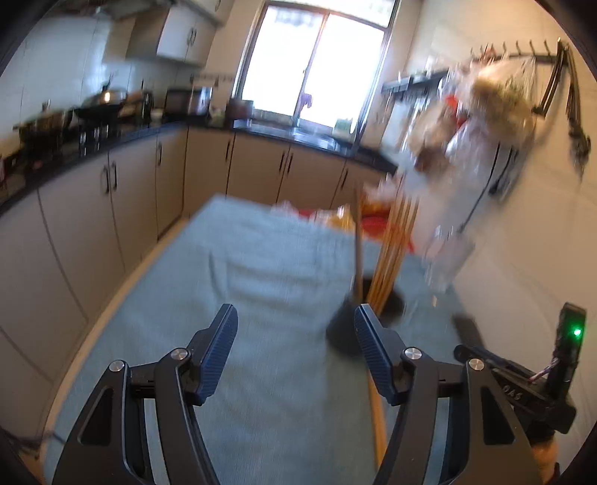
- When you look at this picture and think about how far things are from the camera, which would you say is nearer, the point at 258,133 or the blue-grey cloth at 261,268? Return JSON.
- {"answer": "blue-grey cloth at 261,268"}
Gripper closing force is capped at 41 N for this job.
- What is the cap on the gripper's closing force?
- The closing force is capped at 41 N.
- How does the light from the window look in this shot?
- Very bright and overexposed
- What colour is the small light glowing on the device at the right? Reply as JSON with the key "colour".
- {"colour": "green"}
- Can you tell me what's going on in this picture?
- A gripper's dark fingers reach into view in a kitchen with pale cabinets, dark countertops, a window and bags hanging on the right-hand wall.
